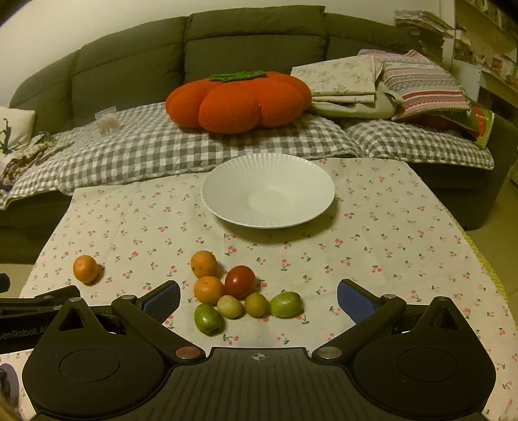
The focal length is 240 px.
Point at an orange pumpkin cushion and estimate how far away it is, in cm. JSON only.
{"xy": [272, 100], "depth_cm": 45.0}
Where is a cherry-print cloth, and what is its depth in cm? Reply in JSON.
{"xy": [385, 234], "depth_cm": 33.4}
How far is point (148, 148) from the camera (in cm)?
47.5
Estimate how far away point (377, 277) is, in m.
0.28
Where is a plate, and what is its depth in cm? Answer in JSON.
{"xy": [254, 190], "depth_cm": 41.8}
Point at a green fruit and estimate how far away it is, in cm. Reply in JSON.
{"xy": [287, 304], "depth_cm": 24.1}
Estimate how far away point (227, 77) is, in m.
0.49
